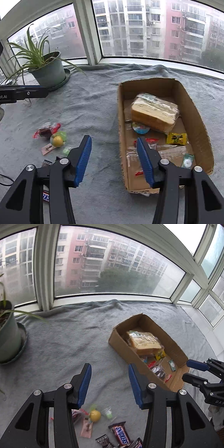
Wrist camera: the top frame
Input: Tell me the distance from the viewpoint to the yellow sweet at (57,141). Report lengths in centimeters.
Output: Its depth is about 26.0 cm.
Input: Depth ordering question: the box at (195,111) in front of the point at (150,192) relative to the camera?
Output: no
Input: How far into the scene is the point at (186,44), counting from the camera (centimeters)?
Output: I'd say 33.8 cm.
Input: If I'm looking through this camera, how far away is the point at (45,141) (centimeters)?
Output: I'd say 28.8 cm.
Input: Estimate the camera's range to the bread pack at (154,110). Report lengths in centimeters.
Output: Depth: 23.8 cm.
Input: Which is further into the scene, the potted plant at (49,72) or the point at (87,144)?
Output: That's the potted plant at (49,72).
